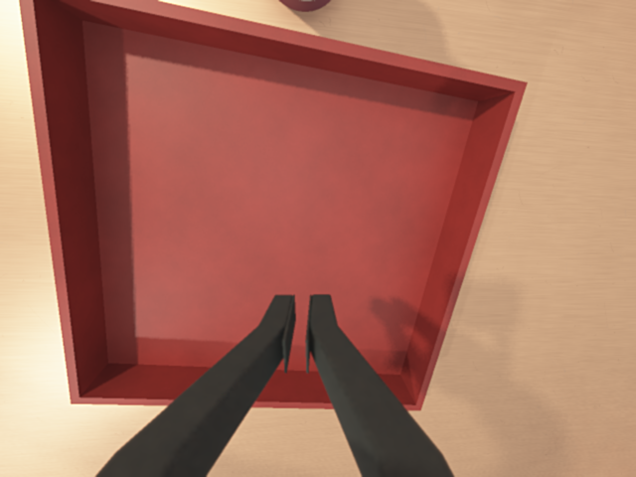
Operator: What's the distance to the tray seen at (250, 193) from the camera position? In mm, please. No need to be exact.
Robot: 224
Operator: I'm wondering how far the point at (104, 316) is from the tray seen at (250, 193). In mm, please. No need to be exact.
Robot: 169
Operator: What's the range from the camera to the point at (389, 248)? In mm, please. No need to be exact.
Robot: 252
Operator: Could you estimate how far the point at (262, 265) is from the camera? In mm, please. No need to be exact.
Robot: 243
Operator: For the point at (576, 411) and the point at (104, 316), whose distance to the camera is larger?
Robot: point at (576, 411)
